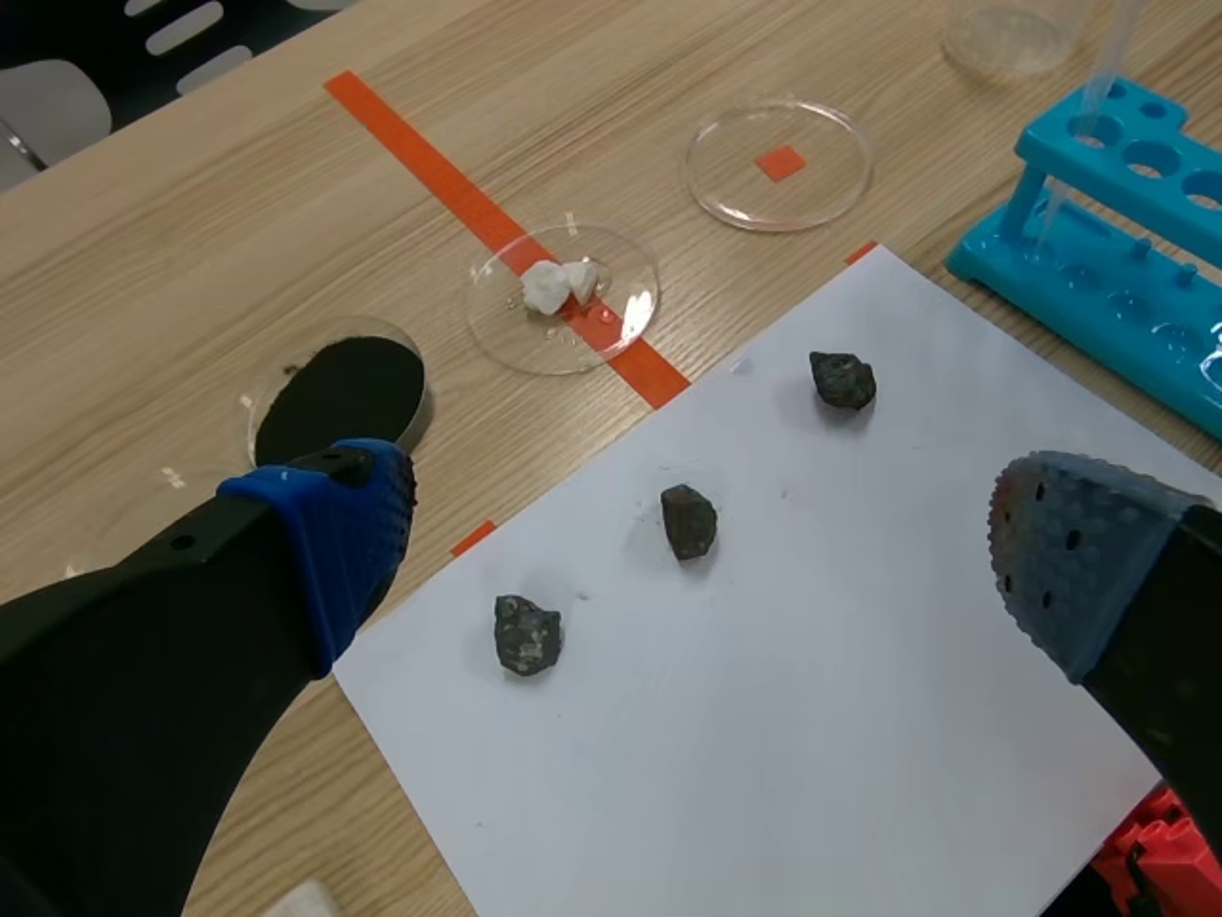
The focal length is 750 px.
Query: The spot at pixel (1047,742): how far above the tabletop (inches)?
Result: 0.0 inches
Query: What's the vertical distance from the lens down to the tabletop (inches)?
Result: 10.5 inches
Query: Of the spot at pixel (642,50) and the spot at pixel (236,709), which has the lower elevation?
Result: the spot at pixel (642,50)
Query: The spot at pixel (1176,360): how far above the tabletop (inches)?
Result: 0.8 inches
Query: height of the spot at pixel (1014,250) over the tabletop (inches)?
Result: 0.8 inches
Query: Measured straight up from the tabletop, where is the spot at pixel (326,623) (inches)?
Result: 7.0 inches
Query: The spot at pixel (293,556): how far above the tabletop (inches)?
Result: 7.4 inches
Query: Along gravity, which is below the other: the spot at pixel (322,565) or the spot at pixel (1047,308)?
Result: the spot at pixel (1047,308)
